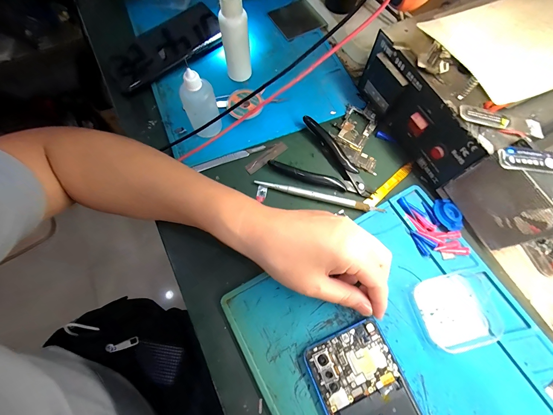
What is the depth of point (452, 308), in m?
0.242
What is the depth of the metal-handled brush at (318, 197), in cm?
29.2
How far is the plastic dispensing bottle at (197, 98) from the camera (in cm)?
28.0
